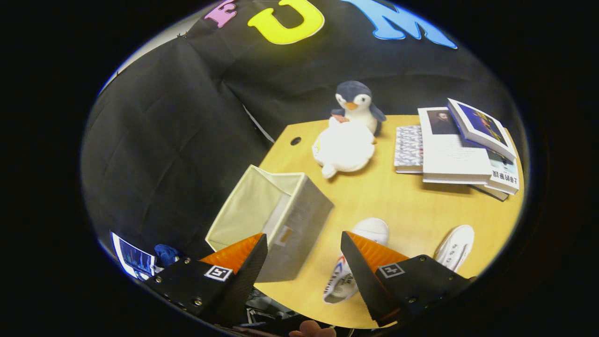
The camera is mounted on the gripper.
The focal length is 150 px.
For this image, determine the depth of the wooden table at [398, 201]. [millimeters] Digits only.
308

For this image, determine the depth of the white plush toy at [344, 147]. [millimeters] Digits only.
368

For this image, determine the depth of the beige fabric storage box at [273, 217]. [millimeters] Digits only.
466

